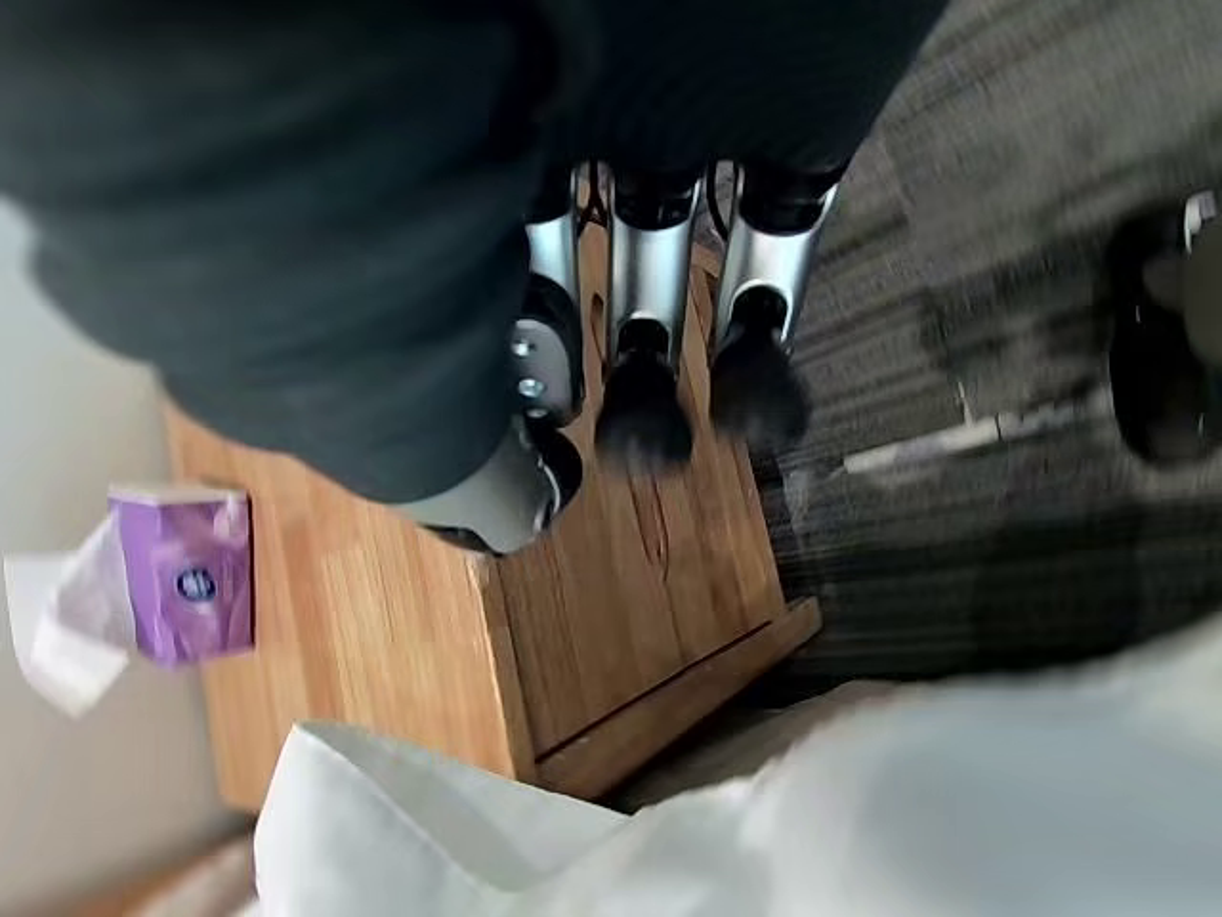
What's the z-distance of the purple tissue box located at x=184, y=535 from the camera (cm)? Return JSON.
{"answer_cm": 37.7}
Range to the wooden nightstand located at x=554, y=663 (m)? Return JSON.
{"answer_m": 0.363}
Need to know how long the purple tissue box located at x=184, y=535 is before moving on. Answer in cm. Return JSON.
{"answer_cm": 12.1}
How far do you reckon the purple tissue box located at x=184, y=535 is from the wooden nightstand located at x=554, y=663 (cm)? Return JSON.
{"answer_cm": 25.7}
